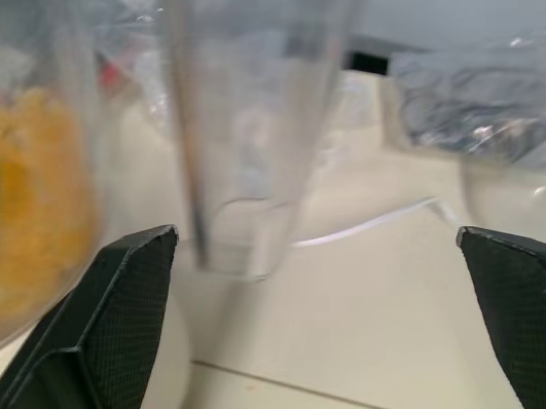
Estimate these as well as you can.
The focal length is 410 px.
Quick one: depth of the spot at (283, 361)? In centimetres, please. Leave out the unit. 26.2
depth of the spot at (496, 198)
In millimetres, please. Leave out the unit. 376
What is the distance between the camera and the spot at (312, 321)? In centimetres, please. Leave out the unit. 28.3
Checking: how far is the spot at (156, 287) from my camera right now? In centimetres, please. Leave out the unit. 8.6
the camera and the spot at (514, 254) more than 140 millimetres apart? No.
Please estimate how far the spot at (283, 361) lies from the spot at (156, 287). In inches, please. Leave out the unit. 7.8
